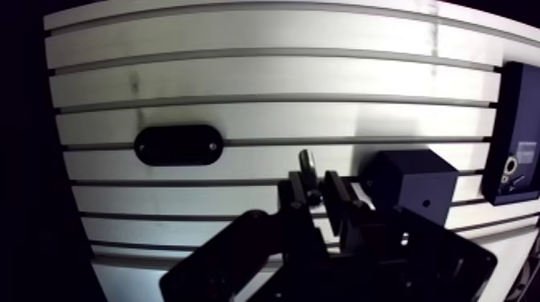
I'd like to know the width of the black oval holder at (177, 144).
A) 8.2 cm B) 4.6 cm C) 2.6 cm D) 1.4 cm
B
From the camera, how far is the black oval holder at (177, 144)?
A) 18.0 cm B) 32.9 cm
B
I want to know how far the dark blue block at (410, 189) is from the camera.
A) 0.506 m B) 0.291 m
B
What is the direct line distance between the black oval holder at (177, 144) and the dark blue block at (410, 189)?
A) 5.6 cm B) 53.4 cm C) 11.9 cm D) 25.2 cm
D
